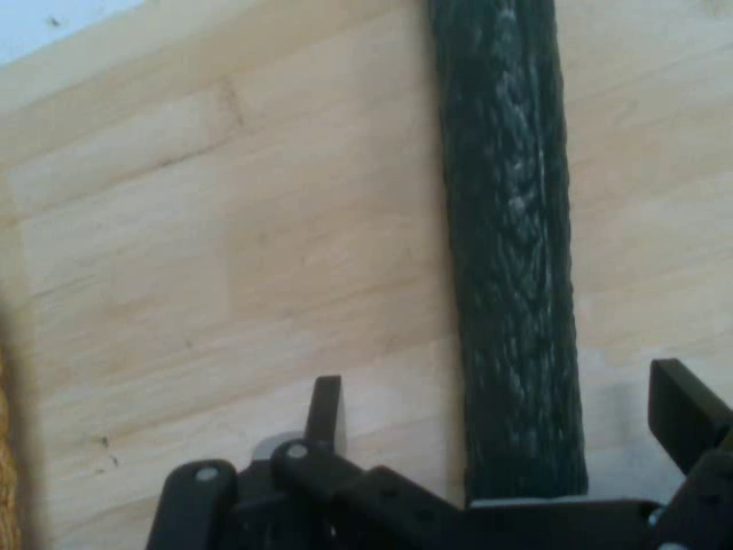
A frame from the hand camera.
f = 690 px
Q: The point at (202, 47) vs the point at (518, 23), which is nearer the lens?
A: the point at (518, 23)
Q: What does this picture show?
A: A robot gripper is over a pale wooden surface with a long, dark, bumpy cucumber-like object lying between its fingers, and part of an orange-brown textured object shows at the left edge.
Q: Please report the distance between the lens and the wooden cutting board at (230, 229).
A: 25.4 cm
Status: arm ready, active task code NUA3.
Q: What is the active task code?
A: NUA3
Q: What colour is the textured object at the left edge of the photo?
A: It is orange-brown.
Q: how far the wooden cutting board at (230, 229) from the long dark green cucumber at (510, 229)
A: 10.9 cm
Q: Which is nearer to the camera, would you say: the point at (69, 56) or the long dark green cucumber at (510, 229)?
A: the long dark green cucumber at (510, 229)
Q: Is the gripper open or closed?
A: The gripper is open.
